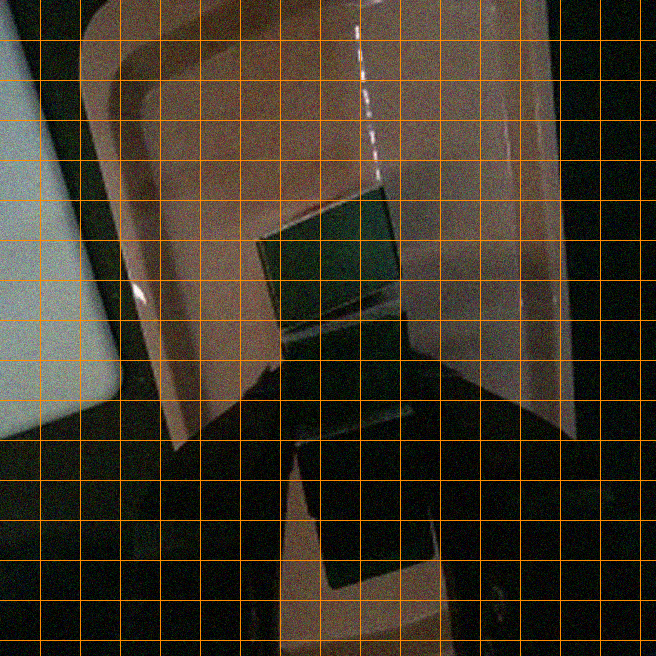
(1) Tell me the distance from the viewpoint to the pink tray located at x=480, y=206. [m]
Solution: 0.146 m
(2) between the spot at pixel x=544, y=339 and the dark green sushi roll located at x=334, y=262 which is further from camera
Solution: the spot at pixel x=544, y=339
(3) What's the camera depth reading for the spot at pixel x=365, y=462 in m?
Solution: 0.104 m
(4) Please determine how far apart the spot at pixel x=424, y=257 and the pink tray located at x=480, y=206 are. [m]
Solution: 0.025 m
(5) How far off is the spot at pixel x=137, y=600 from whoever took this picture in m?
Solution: 0.069 m
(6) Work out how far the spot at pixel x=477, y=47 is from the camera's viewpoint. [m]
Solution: 0.136 m
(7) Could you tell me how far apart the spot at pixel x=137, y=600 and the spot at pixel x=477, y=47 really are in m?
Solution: 0.152 m
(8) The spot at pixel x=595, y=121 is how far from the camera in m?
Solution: 0.144 m
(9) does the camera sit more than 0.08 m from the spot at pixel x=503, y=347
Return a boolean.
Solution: true
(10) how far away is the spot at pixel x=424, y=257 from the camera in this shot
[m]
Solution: 0.149 m
